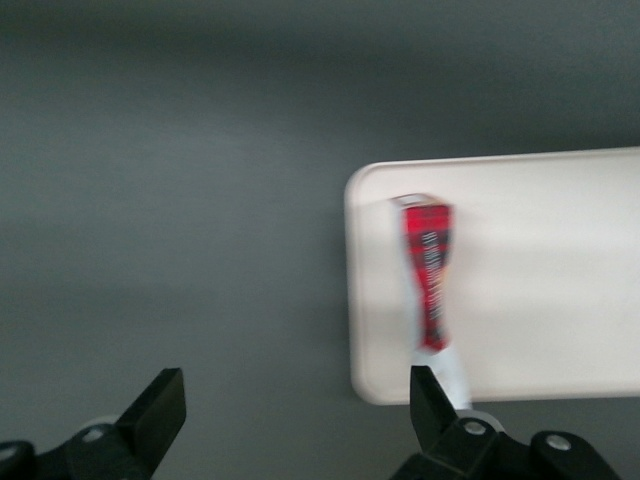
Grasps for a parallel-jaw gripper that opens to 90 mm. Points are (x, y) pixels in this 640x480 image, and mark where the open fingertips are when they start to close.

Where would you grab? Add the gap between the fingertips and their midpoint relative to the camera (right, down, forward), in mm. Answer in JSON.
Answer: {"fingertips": [[401, 315], [445, 308]], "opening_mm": 41, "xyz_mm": [94, 62, 362]}

